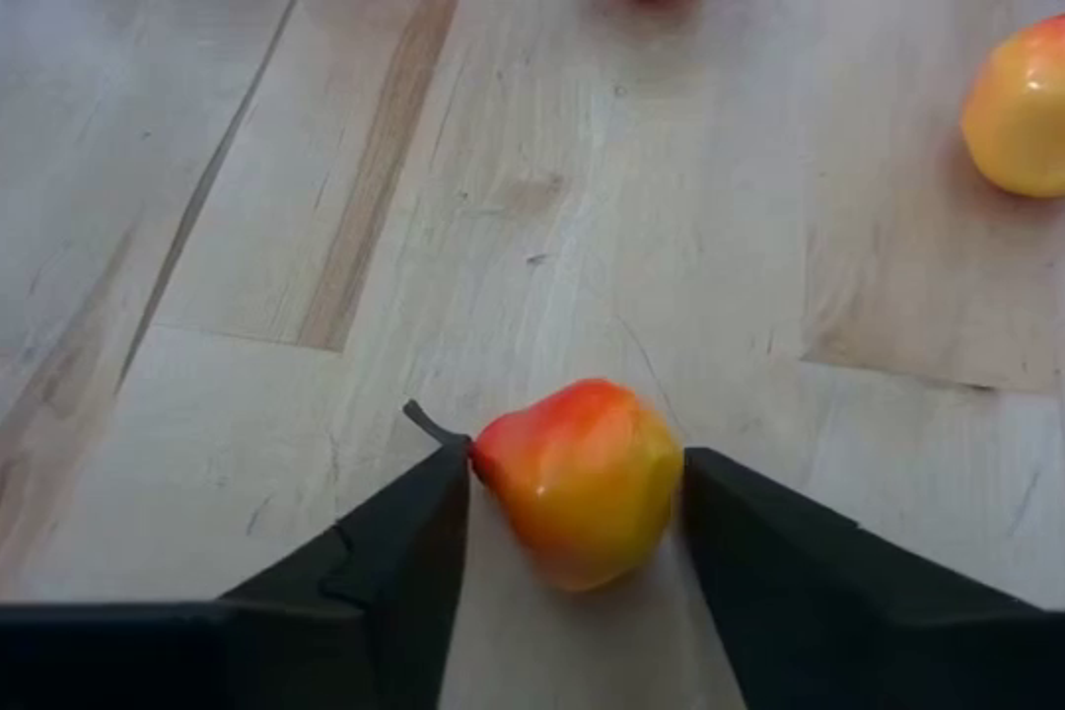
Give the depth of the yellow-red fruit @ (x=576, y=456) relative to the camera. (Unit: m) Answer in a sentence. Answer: The yellow-red fruit @ (x=576, y=456) appears at a camera distance of 0.088 m.
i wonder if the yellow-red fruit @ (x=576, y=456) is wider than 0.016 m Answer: yes
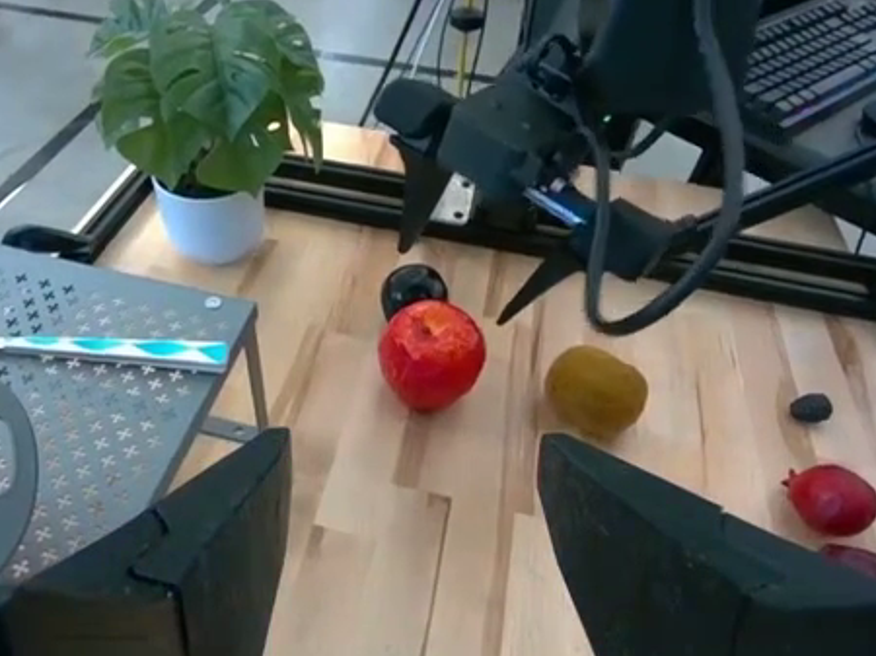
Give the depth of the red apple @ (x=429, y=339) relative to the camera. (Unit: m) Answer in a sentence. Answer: The red apple @ (x=429, y=339) appears at a camera distance of 0.449 m.
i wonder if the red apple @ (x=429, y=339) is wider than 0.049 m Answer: yes
